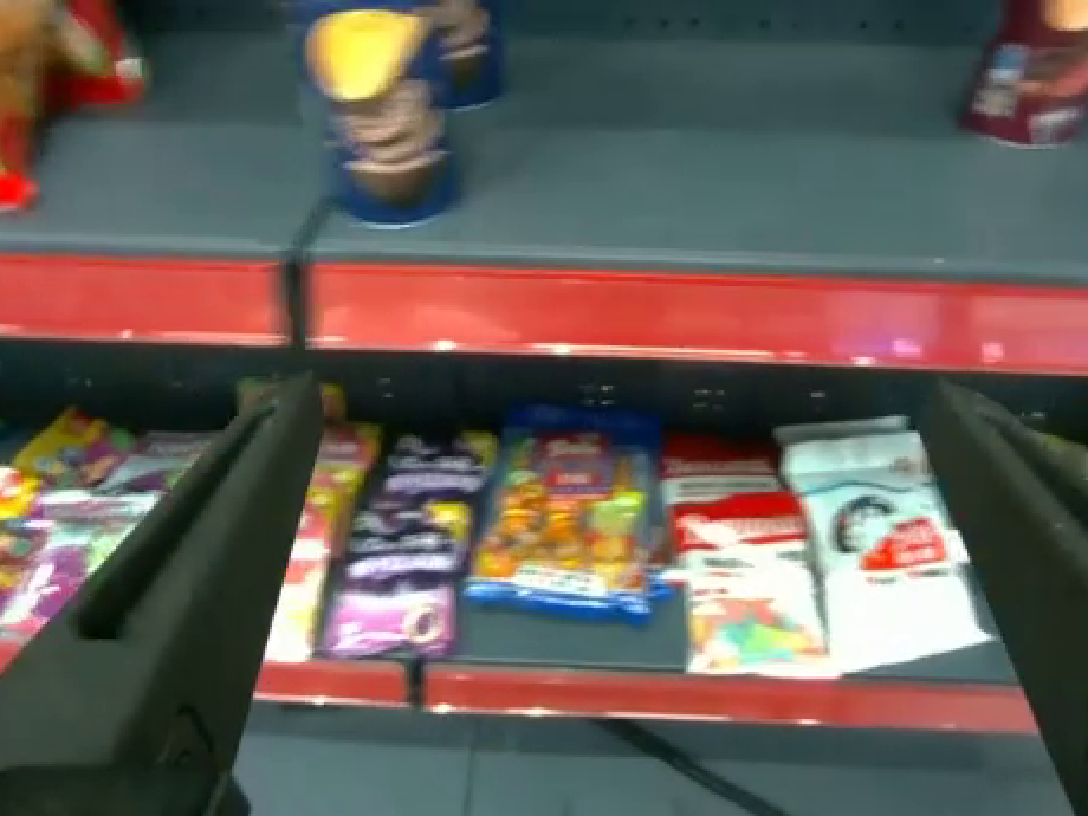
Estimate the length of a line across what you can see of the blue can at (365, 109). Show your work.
Actual size ≈ 5.7 cm
Edges: (322, 119), (445, 93)
Size in pixels = √((445 − 322)² + (119 − 93)²) = 126 px
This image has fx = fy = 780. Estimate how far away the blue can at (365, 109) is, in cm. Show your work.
Distance = focal length × actual size ÷ size in pixels = 780 × 5.7 ÷ 126 = 35.3 cm
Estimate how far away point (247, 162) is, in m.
0.425
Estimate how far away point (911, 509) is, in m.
0.706
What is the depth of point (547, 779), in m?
0.968
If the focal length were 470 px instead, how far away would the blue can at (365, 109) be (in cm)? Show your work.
Distance = focal length × actual size ÷ size in pixels = 470 × 5.7 ÷ 126 = 21.3 cm
